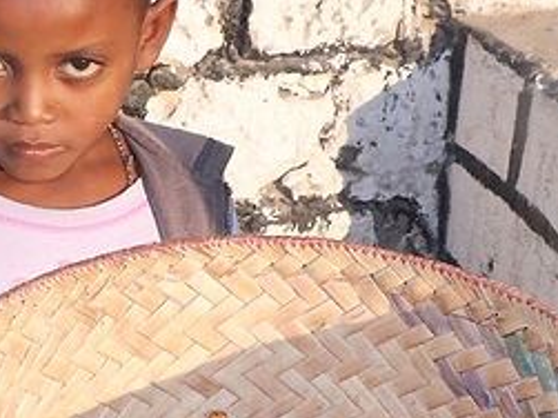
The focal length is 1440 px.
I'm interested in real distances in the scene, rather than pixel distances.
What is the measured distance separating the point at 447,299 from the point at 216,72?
1.30 metres

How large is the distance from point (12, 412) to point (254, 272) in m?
0.28

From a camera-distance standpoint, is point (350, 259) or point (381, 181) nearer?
point (350, 259)

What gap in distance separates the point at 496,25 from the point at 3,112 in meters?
1.44

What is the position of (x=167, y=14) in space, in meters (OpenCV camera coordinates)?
(-0.14, -0.24, 1.79)

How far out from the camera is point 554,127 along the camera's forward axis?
8.67 feet

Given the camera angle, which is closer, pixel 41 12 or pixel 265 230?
pixel 41 12

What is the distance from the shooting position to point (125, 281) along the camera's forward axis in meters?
1.43

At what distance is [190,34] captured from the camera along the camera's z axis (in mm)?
2608

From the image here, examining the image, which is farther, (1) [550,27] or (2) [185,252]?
(1) [550,27]

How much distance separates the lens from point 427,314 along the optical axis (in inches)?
57.4

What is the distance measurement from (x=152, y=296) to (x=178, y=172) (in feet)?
1.84

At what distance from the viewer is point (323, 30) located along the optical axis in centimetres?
272

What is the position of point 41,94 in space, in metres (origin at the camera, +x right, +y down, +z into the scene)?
(-0.26, -0.13, 1.58)

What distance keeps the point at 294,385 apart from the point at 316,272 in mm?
139

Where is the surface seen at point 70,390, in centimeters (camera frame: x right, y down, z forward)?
(-21, 19, 146)

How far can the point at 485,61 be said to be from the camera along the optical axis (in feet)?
9.15

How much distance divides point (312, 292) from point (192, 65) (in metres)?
1.23

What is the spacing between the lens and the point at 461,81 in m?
2.88

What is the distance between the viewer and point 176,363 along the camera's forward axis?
1.51 meters

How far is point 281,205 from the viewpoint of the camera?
286 centimetres
